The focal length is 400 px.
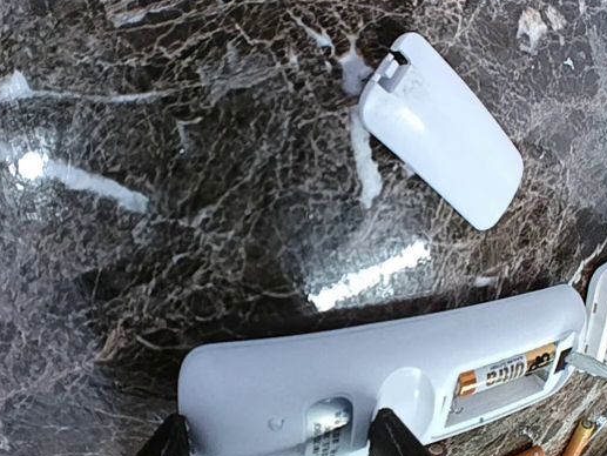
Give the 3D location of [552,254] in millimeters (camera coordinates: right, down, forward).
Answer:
(93, 10, 130)

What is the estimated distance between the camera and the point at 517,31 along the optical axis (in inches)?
3.99

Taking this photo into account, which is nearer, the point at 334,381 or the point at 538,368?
the point at 334,381

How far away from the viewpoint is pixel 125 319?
0.296 feet

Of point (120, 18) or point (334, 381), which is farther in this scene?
point (334, 381)

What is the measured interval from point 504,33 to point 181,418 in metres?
0.14

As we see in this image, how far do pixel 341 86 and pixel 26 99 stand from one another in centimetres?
7.2

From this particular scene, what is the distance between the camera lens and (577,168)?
12.4cm

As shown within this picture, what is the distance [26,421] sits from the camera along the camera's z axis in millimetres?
89

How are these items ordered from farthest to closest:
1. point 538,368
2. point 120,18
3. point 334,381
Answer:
point 538,368
point 334,381
point 120,18

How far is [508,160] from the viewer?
108 millimetres

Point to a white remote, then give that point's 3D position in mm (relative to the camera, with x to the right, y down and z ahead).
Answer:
[294,386], at (-2, 37, 90)

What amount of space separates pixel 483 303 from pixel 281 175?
2.99 inches

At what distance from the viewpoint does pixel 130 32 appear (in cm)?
7.3

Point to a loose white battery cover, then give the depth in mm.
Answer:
(440, 128), 93 mm

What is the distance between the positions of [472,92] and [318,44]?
0.141ft

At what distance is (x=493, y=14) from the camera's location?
98 millimetres

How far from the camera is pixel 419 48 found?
0.08 metres

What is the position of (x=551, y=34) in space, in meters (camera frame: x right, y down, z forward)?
(0.083, -0.062, 0.106)
